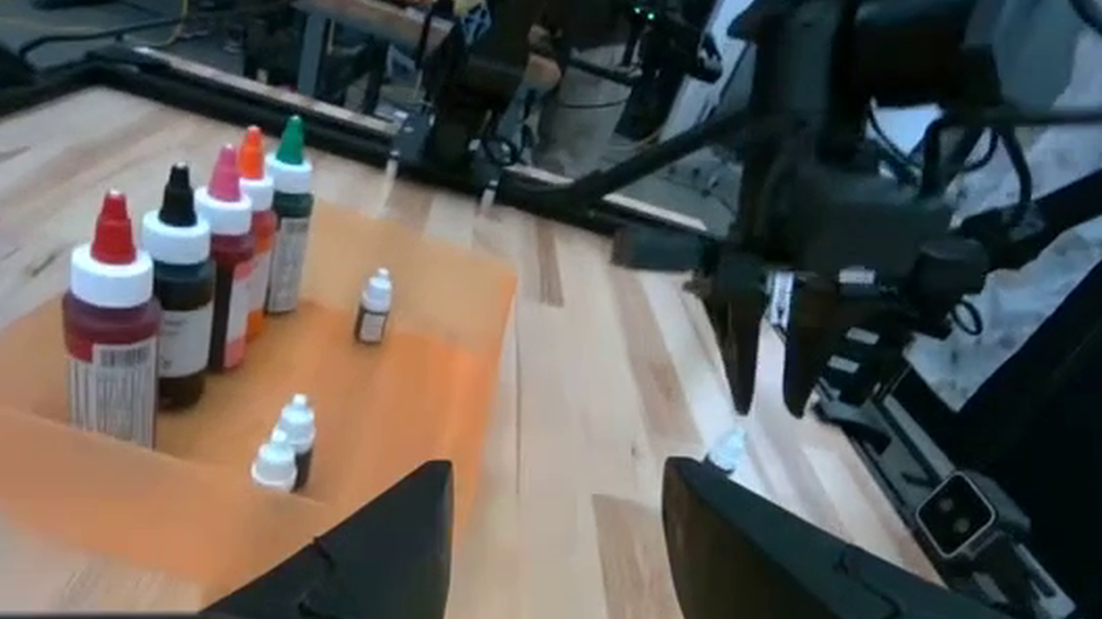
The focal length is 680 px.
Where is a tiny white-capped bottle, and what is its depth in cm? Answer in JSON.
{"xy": [376, 303], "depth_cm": 42.8}
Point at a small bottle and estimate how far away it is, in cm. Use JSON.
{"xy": [111, 307], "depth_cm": 25.3}
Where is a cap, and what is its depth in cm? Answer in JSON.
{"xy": [273, 465], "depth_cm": 27.5}
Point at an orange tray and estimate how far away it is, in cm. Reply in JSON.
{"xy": [161, 507], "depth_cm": 24.1}
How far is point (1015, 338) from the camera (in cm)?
228.8
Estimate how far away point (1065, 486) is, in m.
1.978
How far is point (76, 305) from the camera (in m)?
0.252
